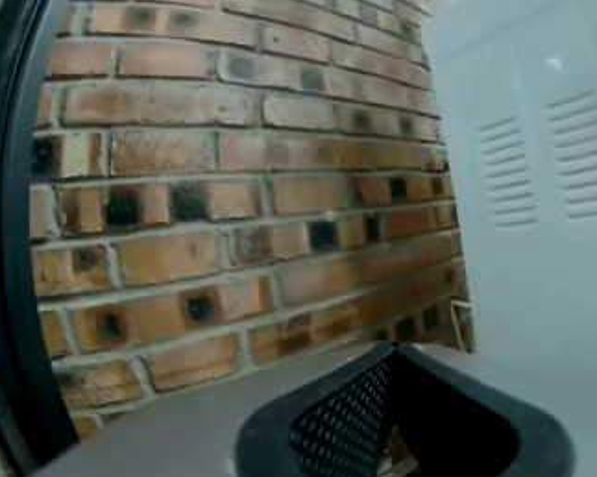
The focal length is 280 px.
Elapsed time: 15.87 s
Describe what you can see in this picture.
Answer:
A brick wall with dark patches fills much of the view, with a pale slatted panel on the right, a dark frame along the left edge and a black open-topped holder with perforated sides at the bottom.
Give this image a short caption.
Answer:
Brick wall beside a pale vented panel
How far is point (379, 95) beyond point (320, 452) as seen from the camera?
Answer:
37.1 cm.
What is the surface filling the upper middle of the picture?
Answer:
A brick wall
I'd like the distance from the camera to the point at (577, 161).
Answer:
15.9 cm.
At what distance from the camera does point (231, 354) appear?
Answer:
34.3 cm.
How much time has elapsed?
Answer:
15.87 s
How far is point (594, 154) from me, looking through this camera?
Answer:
14.4 cm.
